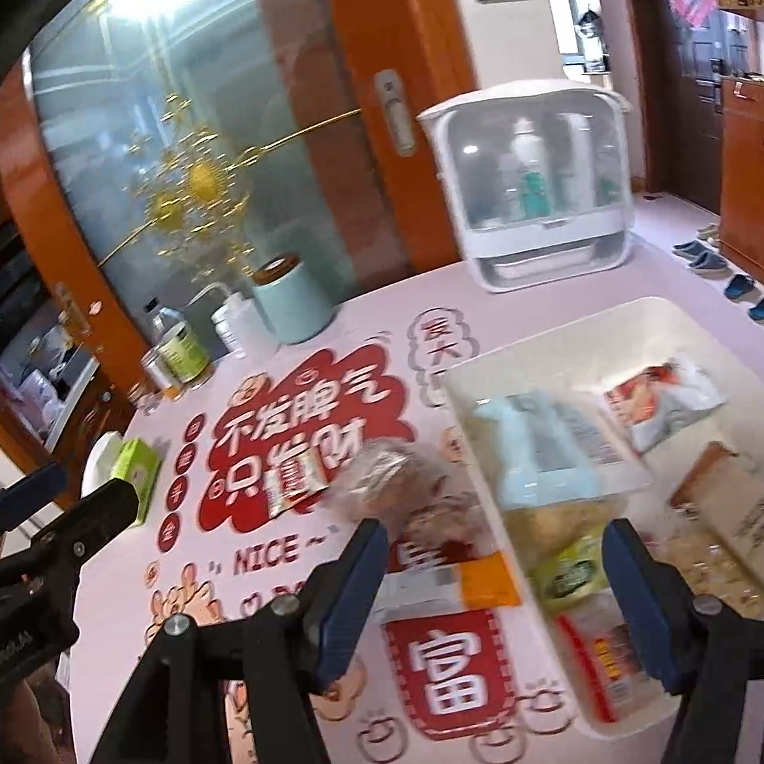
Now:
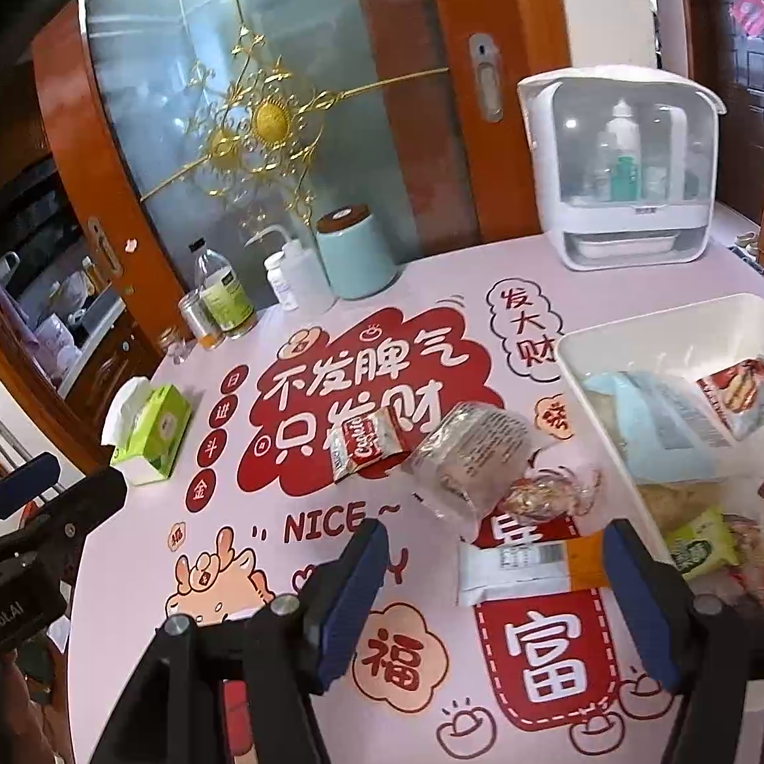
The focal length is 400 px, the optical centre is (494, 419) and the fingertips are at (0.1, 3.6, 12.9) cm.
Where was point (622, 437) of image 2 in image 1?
[499, 463]
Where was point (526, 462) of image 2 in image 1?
[431, 490]
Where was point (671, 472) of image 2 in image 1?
[552, 494]
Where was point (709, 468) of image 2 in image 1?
[596, 486]
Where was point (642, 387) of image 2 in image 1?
[530, 409]
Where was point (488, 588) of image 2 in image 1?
[393, 609]
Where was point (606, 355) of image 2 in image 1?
[499, 381]
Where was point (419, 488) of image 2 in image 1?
[335, 521]
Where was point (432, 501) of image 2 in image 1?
[343, 532]
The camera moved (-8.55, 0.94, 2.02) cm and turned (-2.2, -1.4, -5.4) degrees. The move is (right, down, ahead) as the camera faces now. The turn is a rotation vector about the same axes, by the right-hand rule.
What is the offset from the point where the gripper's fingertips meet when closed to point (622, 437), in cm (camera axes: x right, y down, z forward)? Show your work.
In image 1: (499, 463)
Lens distortion: small
With the camera's turn undone = (499, 463) rotated by (2.2, 1.4, 5.4) degrees = (505, 448)
Shift in x = 505 − 622 = -117 px
Pixels from centre = 505 − 494 = 11 px
Depth = (focal length × move right − pixels from centre × move ahead) ÷ shift = (400 × (-8.55) − 11 × 2.02) ÷ (-117) = (-3420 − 22.22) ÷ (-117) = -3442.22 ÷ (-117) = 29.4 cm
Right of the camera ≈ 9.8 cm
Down from the camera ≈ 1.4 cm
From the fingertips = (right, down, depth) − fingertips = (9.8, 1.4, 29.4) − (0.1, 3.6, 12.9) = (9.7, -2.2, 16.5) cm
Between the fingers? no
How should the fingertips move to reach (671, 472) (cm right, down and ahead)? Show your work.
In image 1: (552, 494)
Lens distortion: too large to triangulate
Estimated depth ≈ 26.6 cm
Right of the camera ≈ 12.8 cm
Down from the camera ≈ 3.8 cm
From the fingertips = (right, down, depth) − fingertips = (12.8, 3.8, 26.6) − (0.1, 3.6, 12.9) = (12.7, 0.2, 13.7) cm
Between the fingers? no
